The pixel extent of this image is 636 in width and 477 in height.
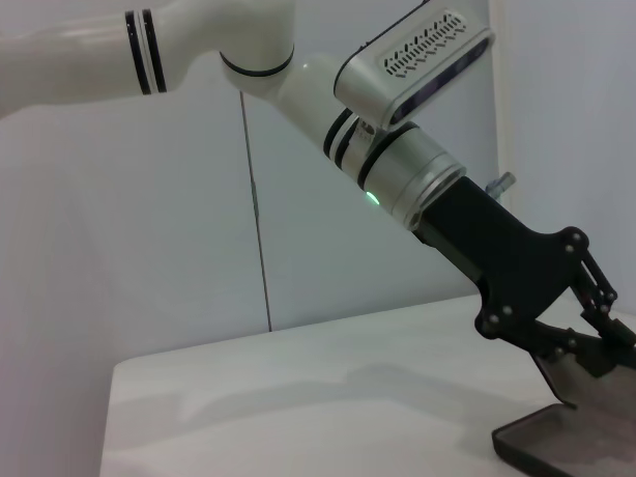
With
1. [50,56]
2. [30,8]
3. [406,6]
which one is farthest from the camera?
[406,6]

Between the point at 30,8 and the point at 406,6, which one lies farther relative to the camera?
the point at 406,6

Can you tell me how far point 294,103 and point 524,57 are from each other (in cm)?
52.6

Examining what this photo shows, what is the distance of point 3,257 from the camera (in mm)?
753

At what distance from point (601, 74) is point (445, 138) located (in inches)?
9.23

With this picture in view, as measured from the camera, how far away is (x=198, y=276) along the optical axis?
0.833m

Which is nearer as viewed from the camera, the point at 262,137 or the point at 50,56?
the point at 50,56

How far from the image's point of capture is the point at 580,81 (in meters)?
0.787

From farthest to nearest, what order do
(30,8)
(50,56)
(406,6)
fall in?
(406,6) > (30,8) > (50,56)

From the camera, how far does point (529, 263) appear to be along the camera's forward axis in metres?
0.422

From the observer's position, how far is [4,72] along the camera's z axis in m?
0.412

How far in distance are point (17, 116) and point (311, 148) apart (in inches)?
14.14

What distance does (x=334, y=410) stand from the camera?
0.593 metres

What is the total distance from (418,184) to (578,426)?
8.30 inches

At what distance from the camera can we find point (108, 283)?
2.614 feet

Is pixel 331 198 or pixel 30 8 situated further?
pixel 331 198

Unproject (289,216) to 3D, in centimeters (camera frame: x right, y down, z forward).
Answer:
(-3.9, -3.1, 86.0)

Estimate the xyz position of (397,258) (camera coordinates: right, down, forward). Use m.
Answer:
(0.118, 0.030, 0.928)

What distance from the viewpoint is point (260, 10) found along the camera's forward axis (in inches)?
17.38

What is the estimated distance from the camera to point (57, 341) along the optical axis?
0.786 m

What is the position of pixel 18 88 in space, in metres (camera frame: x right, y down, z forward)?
(-0.197, -0.099, 0.420)

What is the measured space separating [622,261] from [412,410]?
37.1 centimetres

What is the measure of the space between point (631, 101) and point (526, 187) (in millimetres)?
228
